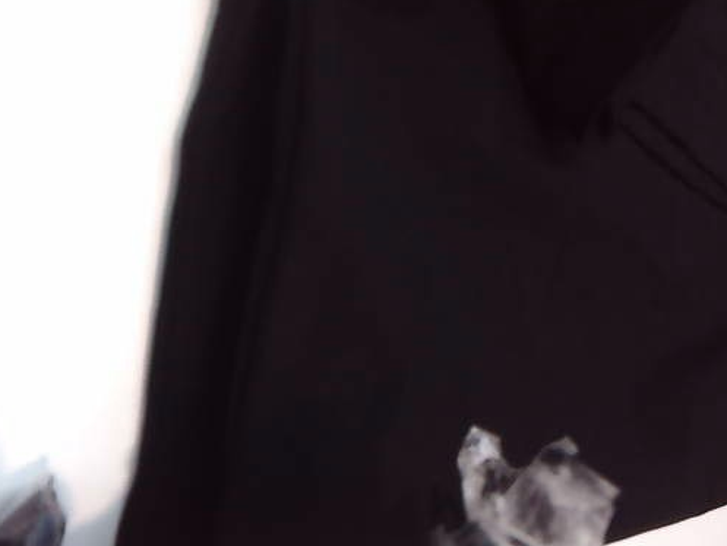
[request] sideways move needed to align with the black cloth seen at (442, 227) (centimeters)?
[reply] right: 4.3 cm
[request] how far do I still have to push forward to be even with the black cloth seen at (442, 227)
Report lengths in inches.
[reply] approx. 3.4 in
